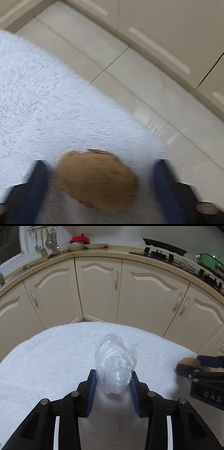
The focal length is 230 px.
Please report the distance between the lens and the flat brown scrap at <98, 178>.
A: 10.1 cm B: 20.4 cm C: 41.2 cm

A

Is point <22, 152> in excess of 20 cm from the lens?
A: Yes B: No

B

What's the z-distance of point <116, 199> from the camera?
A: 10.0 cm B: 4.9 cm C: 2.4 cm

A

quick q: point <99, 109> farther from cam than point <208, 146>?
A: No B: Yes

A

